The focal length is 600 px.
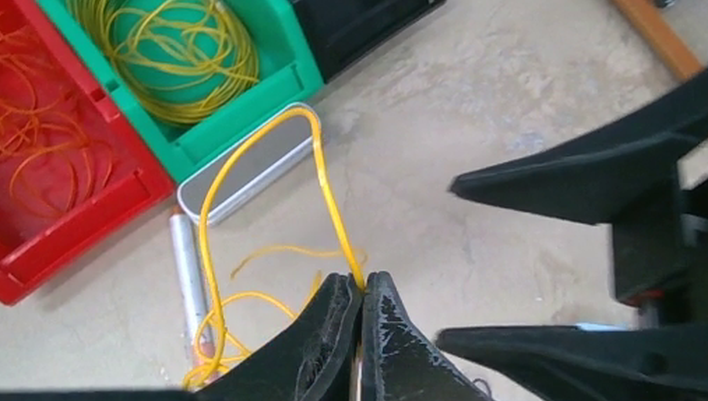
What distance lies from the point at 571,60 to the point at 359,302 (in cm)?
42.9

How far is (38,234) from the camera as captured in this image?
36.7 cm

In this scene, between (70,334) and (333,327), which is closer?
(333,327)

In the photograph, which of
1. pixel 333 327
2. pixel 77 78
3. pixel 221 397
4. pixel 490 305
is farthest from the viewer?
pixel 490 305

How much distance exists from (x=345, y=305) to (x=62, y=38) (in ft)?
1.041

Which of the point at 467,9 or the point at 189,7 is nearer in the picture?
the point at 189,7

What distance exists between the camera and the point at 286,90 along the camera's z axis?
410 millimetres

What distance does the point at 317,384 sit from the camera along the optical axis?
3.16 inches

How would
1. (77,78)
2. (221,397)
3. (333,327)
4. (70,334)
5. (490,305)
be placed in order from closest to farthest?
(221,397)
(333,327)
(77,78)
(70,334)
(490,305)

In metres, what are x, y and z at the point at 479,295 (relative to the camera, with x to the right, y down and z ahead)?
(0.091, 0.068, 0.431)

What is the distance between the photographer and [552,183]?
245 millimetres

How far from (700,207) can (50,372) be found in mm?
379

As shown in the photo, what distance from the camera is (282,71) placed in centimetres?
40.5

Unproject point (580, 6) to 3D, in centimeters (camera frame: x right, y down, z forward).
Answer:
(19.4, -16.6, 49.7)

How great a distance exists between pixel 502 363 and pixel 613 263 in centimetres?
7.5

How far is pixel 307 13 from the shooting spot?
1.271 feet

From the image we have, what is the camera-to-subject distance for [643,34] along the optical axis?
0.478m

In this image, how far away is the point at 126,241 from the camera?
16.29 inches

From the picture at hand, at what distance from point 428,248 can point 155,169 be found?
0.192 metres

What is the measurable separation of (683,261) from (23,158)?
402 mm

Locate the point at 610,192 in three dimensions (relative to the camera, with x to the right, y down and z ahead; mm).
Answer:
(109, -4, 246)

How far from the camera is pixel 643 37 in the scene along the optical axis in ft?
1.627

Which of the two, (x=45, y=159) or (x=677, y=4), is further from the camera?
(x=677, y=4)
